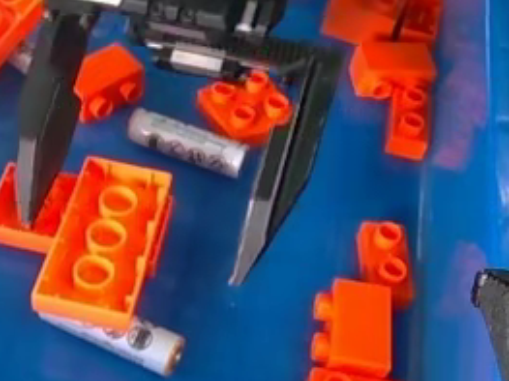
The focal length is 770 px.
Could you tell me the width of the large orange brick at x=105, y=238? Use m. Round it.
0.03 m, roughly.

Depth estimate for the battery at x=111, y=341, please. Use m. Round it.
Somewhere near 0.23 m.

